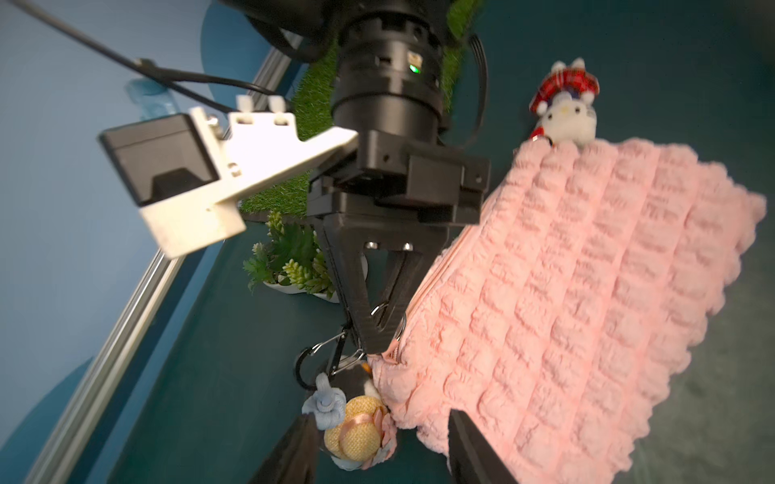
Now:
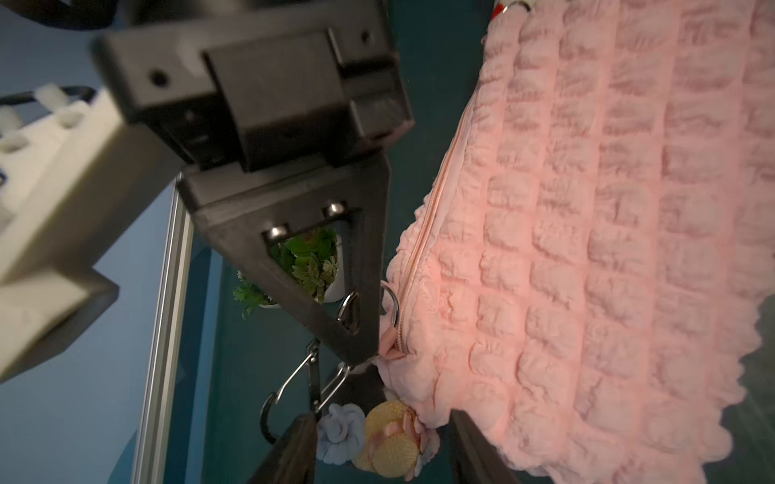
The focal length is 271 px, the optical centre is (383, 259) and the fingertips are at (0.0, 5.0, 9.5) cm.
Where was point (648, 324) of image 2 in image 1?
[579, 394]
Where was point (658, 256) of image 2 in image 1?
[596, 349]
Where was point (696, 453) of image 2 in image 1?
out of view
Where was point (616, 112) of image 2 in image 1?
[593, 241]
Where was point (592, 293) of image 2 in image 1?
[547, 361]
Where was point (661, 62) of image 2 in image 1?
[628, 220]
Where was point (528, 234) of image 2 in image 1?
[513, 304]
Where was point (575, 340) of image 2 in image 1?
[527, 391]
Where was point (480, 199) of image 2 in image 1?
[485, 266]
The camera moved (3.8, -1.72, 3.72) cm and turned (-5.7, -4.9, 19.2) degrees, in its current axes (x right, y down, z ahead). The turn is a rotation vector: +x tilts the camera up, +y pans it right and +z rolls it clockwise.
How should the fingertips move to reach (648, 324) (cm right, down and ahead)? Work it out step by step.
In image 1: (579, 394)
Lens distortion: small, but non-square pixels can throw off triangulation
Depth by eye ~ 13.2 cm
Right of the camera ~ 13.0 cm
Down from the camera ~ 2.9 cm
From the fingertips = (right, down, depth) - fingertips = (13.0, 2.9, 13.2) - (0.0, 5.0, 9.5) = (13.0, -2.1, 3.7) cm
Between the fingers? no
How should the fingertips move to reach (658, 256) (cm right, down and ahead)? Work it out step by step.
In image 1: (596, 349)
Lens distortion: small, but non-square pixels can throw off triangulation
Depth by eye ~ 13.4 cm
Right of the camera = (x - centre x) * depth / focal length = (658 - 383) * 13.4 / 271 = 13.6 cm
Down from the camera = (y - centre y) * depth / focal length = (256 - 259) * 13.4 / 271 = -0.1 cm
From the fingertips = (right, down, depth) - fingertips = (13.6, -0.1, 13.4) - (0.0, 5.0, 9.5) = (13.6, -5.1, 3.9) cm
Between the fingers? no
